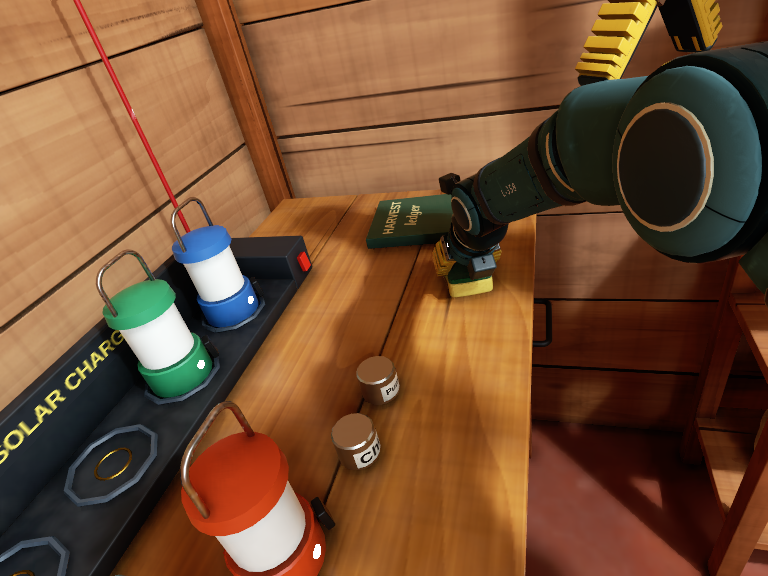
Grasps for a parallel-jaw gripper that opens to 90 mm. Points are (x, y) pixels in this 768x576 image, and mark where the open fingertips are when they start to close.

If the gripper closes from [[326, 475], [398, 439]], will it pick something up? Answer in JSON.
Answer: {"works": true}

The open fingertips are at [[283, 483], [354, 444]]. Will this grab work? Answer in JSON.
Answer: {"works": false, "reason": "finger_hits_object"}

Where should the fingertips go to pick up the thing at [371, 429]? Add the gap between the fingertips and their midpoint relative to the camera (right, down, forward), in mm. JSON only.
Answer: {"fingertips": [[329, 460], [387, 436]], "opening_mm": 69, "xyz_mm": [-28, 177, 525]}

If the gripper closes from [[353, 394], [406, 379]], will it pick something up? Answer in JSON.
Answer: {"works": true}

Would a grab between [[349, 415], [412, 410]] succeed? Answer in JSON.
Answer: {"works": false, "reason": "misses"}

